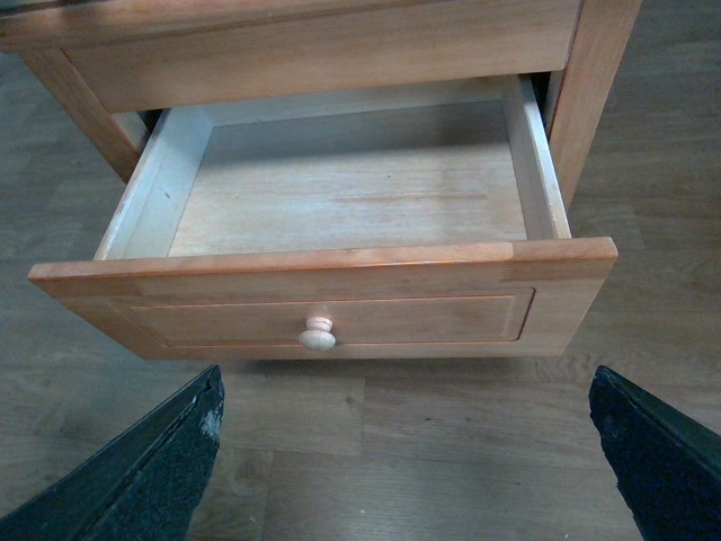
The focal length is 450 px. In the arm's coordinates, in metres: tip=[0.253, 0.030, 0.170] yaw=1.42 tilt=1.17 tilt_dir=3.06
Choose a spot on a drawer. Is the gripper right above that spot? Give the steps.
Drawer: pixel (338, 215)
Going straight down, the gripper lands: below the image
Error right in the image ≈ -0.067 m
Error up in the image ≈ 0.261 m
Image right, in the arm's axes = (cos(yaw), sin(yaw)) = (cos(1.42), sin(1.42)) = (0.150, 0.989)
Image up, in the arm's axes = (-sin(yaw), cos(yaw)) = (-0.989, 0.150)
Move = error right × image right + error up × image up = -0.067 × (0.150, 0.989) + 0.261 × (-0.989, 0.150) = (-0.268, -0.027) m
Goal = tip + move = (0.253, 0.030) + (-0.268, -0.027) = (-0.015, 0.003) m
Length of the move = √((-0.268)² + (-0.027)²) = 0.269 m
Lined up (within 0.02 m)? 0.269 ≥ 0.02, so no
